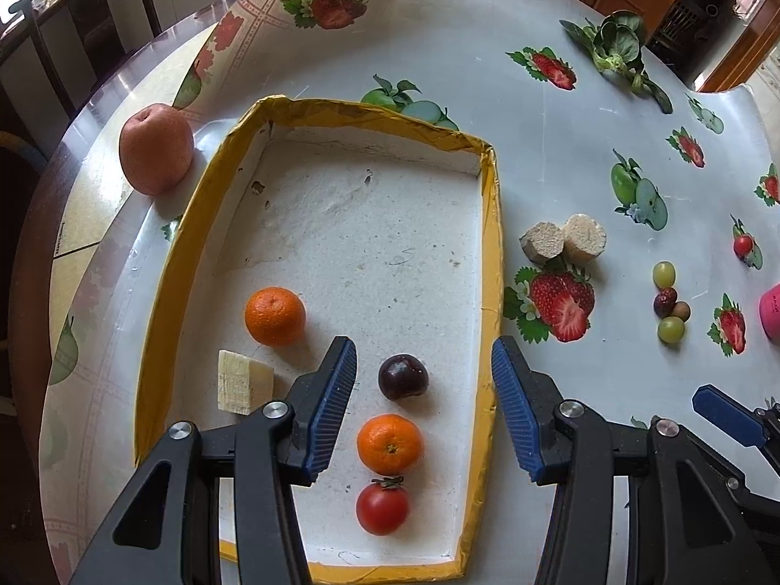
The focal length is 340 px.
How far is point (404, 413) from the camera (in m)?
0.188
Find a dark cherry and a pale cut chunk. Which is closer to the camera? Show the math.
Dark cherry: pixel (403, 376), depth ≈ 17.8 cm
Pale cut chunk: pixel (242, 382), depth ≈ 15.1 cm
Depths: 15.1 < 17.8
Closer to the camera: pale cut chunk
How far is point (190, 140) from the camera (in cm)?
21.6
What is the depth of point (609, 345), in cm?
23.5
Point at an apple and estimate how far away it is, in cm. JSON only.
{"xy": [155, 148], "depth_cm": 18.4}
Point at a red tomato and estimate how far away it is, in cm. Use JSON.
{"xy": [382, 508], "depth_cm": 14.0}
